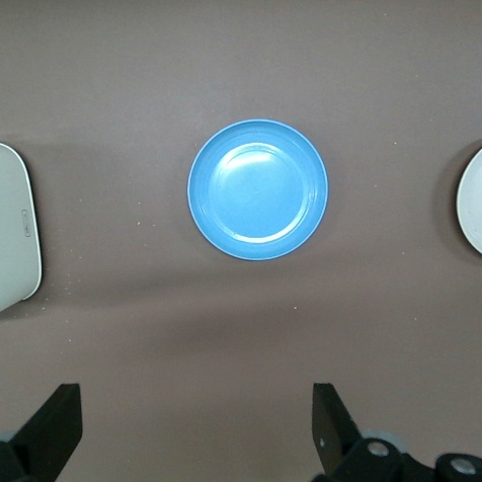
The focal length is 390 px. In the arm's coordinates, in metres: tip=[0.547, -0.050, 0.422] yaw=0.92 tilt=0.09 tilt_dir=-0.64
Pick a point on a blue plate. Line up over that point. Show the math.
Blue plate: pixel (258, 177)
Spot straight below the gripper: (215, 235)
Error right in the image ≈ 0.065 m
Error up in the image ≈ 0.081 m
Image right, in the arm's axes = (cos(yaw), sin(yaw)) = (cos(0.92), sin(0.92)) = (0.606, 0.796)
Image up, in the arm's axes = (-sin(yaw), cos(yaw)) = (-0.796, 0.606)
Move = error right × image right + error up × image up = 0.065 × (0.606, 0.796) + 0.081 × (-0.796, 0.606) = (-0.025, 0.101) m
Goal = tip + move = (0.547, -0.050) + (-0.025, 0.101) = (0.522, 0.051) m
Length of the move = √((-0.025)² + 0.101²) = 0.104 m
Lined up before moving (within 0.02 m)? 0.104 ≥ 0.02, so no
